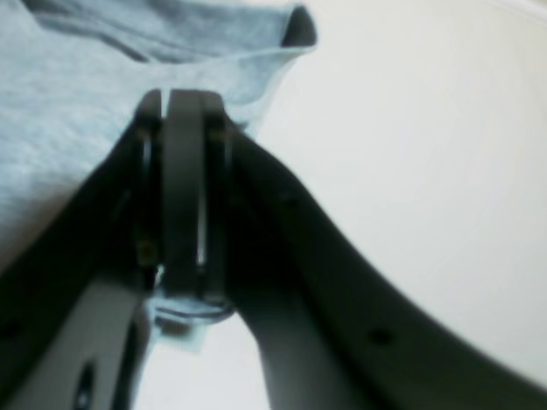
depth reading for the point at (288, 372)	0.078 m
estimated 3D distance, the point at (288, 372) to the point at (300, 81)	0.237 m
distance from camera to the point at (59, 257)	0.068 m
camera distance difference the point at (300, 81) vs the point at (80, 72)	0.082 m
range to the point at (503, 5)	0.513 m
the point at (53, 277) camera distance	0.064 m
